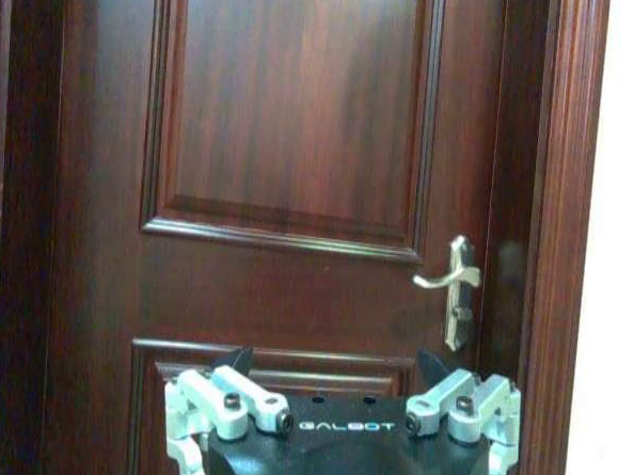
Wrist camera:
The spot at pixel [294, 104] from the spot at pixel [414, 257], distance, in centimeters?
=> 26.7 cm
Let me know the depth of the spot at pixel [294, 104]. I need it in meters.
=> 0.541 m
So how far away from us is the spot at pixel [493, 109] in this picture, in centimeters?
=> 58.3 cm
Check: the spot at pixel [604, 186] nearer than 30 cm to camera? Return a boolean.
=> False
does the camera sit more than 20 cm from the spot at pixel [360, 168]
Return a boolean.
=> True
